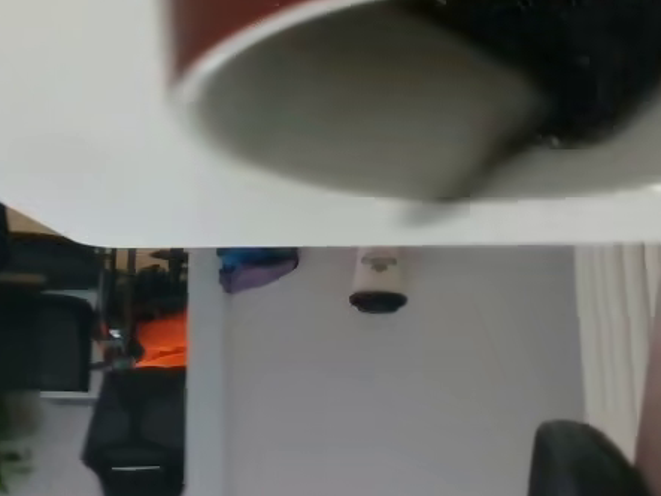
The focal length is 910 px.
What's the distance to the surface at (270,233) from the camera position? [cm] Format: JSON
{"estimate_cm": 57.7}
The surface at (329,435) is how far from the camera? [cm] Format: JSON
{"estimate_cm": 135.3}
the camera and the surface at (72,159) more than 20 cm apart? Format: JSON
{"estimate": true}
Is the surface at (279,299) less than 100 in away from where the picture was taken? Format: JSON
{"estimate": true}
